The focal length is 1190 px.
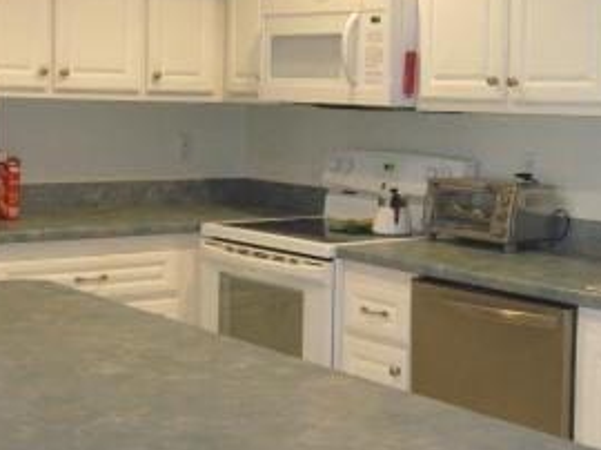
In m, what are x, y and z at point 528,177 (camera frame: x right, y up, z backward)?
(0.78, 0.16, -4.00)

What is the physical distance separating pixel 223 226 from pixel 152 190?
0.82 meters

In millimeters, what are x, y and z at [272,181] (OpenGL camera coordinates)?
(-119, 190, -5246)

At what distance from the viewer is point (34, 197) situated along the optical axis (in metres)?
4.82

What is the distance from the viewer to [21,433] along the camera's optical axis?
167 centimetres

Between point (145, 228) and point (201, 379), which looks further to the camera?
point (145, 228)

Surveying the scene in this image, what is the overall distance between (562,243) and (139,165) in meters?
2.00

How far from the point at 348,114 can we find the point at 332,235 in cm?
78

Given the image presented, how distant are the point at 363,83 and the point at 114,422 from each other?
2.48m

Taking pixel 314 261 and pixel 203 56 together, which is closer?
pixel 314 261

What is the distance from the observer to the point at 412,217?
14.1 ft

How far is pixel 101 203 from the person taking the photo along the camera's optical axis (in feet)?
16.3

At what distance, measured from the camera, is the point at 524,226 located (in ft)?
12.5

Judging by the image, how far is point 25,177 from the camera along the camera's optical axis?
481cm

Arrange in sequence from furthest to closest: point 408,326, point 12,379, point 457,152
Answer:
point 457,152 → point 408,326 → point 12,379

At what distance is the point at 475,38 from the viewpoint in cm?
378

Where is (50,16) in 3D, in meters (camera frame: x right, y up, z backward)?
(-0.91, 0.76, -4.44)

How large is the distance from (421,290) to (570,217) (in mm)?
664

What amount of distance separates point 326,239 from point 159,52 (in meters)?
1.13

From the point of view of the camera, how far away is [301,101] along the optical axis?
435 centimetres

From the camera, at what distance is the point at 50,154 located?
192 inches

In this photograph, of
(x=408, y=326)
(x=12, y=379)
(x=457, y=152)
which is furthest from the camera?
(x=457, y=152)

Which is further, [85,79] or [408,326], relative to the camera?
[85,79]
